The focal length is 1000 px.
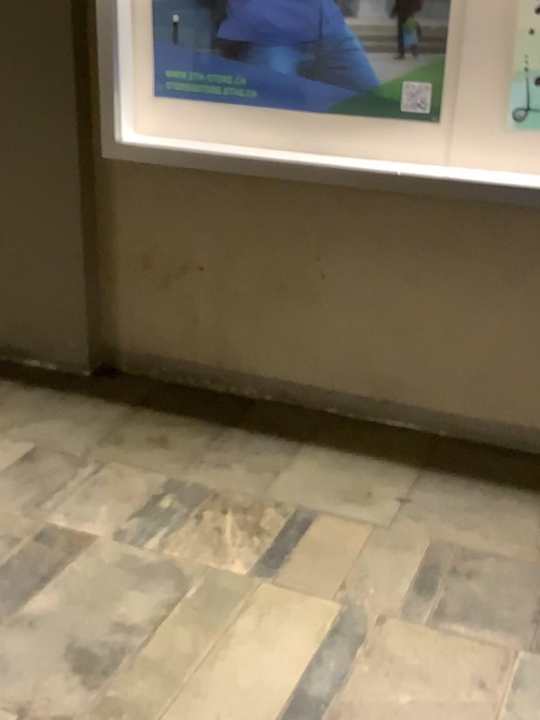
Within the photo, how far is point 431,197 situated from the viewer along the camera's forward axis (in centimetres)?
274

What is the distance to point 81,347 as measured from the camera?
3.27m

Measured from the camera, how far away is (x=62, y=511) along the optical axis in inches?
98.7

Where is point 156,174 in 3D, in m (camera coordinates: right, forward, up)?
(-0.34, 3.04, 0.56)

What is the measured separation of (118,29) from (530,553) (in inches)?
71.3

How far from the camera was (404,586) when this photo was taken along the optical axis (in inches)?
88.5

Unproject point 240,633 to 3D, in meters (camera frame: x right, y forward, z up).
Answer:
(-0.06, 2.08, -0.57)

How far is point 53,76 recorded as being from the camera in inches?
116

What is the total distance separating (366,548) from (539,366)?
788mm

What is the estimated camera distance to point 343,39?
2.64m

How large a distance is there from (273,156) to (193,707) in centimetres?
146

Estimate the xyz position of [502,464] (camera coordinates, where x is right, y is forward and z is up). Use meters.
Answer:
(0.64, 2.79, -0.29)

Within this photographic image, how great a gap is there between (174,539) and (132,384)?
935mm

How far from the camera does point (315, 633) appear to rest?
2.09 meters

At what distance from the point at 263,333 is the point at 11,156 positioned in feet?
3.15

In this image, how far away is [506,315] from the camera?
2.78m

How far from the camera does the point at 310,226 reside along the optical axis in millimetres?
2914
